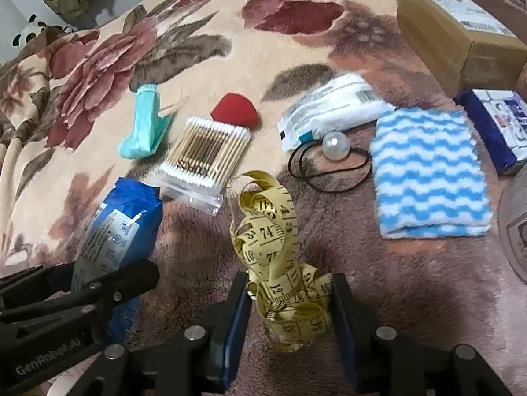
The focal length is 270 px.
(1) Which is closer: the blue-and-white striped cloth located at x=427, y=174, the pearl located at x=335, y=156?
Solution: Going with the blue-and-white striped cloth.
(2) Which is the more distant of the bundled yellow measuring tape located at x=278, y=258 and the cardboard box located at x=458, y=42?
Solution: The more distant is the cardboard box.
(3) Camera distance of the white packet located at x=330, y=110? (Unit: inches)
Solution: 8.4in from the camera.
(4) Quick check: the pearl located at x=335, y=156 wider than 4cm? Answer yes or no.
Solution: no
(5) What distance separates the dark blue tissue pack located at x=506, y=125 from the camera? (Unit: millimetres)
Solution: Close to 174mm.
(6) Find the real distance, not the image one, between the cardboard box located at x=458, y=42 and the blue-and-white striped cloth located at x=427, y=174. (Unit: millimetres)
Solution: That's roughly 147mm.
